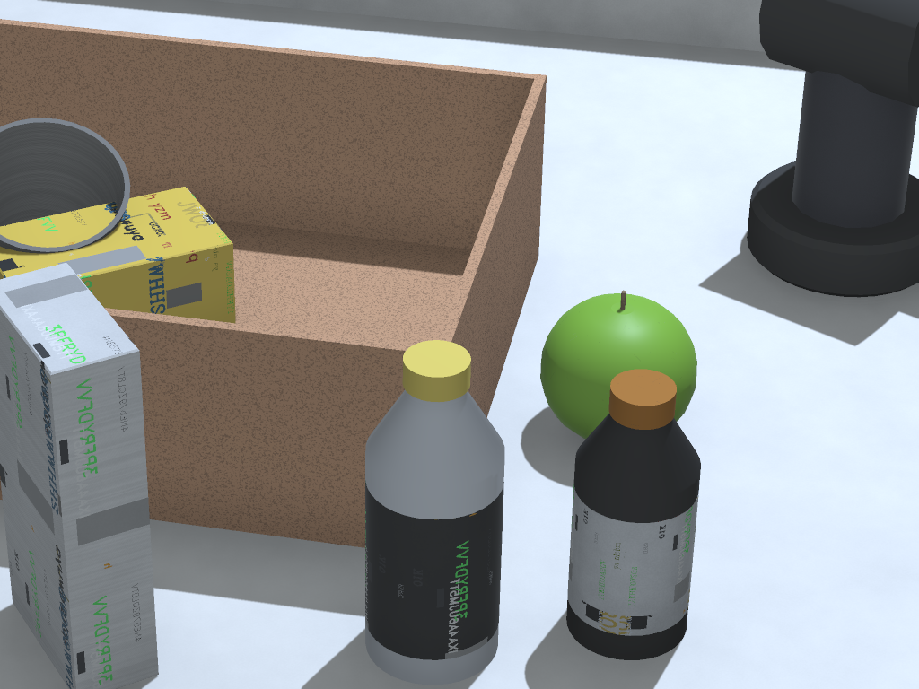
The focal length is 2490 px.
Depth of the spot at pixel x=431, y=45 minus depth of the spot at pixel x=32, y=304? Answer: Approximately 0.63 m.
Would the bottle at pixel x=433, y=525 be more than 2 m from the camera in this shot? Answer yes or no. Answer: no
Could you tell me how far apart the box at pixel x=75, y=480 and the bottle at pixel x=433, y=525 really are? Answer: roughly 0.16 m
Depth reading at the spot at pixel x=148, y=164? Answer: 1.49 m, roughly.
